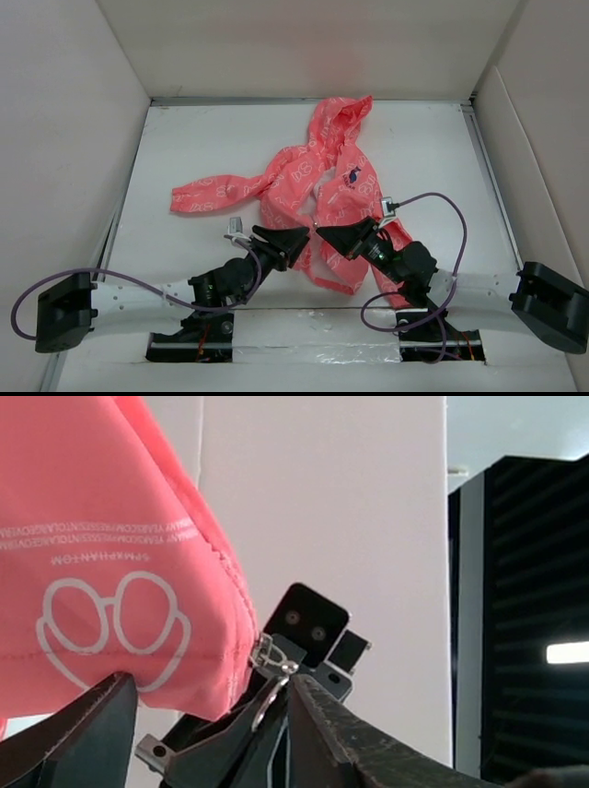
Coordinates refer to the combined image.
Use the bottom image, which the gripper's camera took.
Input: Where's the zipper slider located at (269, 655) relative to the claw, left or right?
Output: Right!
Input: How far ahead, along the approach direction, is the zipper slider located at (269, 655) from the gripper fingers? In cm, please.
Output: 7.8 centimeters along the approach axis.
